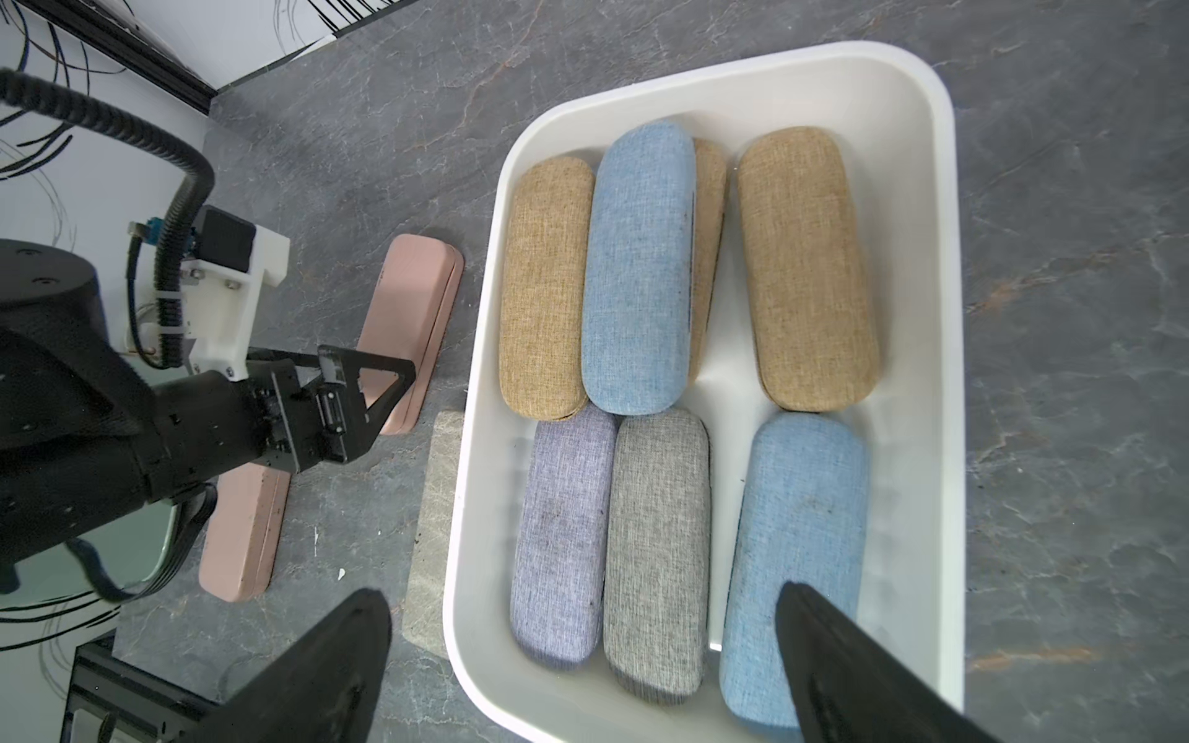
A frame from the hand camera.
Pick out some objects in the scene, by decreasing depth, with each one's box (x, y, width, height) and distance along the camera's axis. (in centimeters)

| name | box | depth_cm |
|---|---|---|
| blue fabric glasses case | [581, 121, 116, 294] | 22.4 |
| white plastic bin | [444, 42, 521, 700] | 21.7 |
| blue fabric glasses case | [720, 413, 149, 318] | 21.6 |

